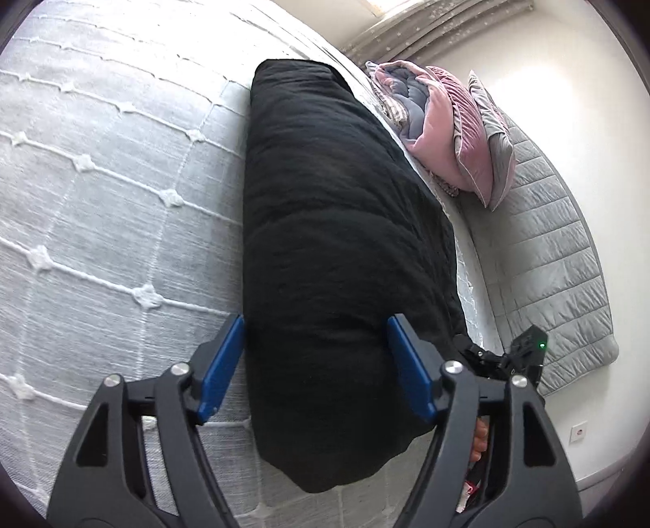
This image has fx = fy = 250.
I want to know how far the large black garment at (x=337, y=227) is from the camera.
12.8 cm
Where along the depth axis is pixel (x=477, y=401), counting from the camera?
5.4 cm
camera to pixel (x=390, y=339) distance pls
11.1 cm
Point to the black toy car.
I'd need a view that shows the black toy car, and this one doesn't.
